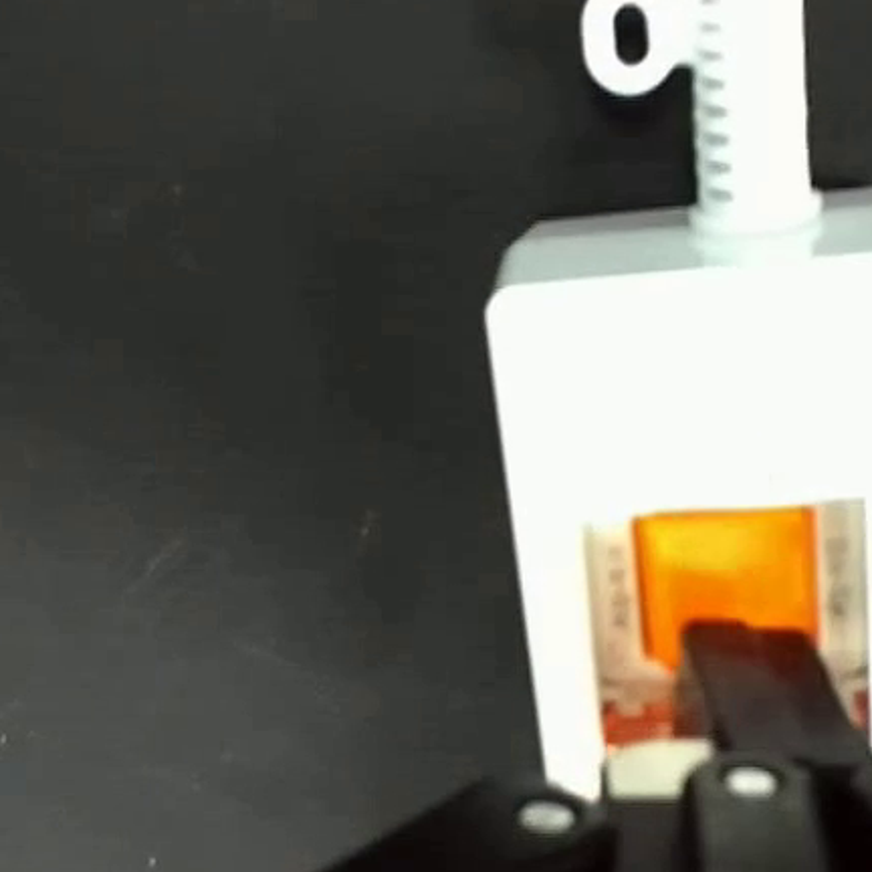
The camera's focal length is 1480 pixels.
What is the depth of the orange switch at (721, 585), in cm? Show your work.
Physical span ≈ 2.1 cm
Opposite edges: (641, 594), (816, 575)
Apparent span = √((816 − 641)² + (594 − 575)²) = 176 px
Distance from the camera = focal length × physical span ÷ apparent span = 1480 × 2.1 ÷ 176 = 17.7 cm
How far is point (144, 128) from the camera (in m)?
0.202
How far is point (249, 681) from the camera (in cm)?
23.8
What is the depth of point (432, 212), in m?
0.202
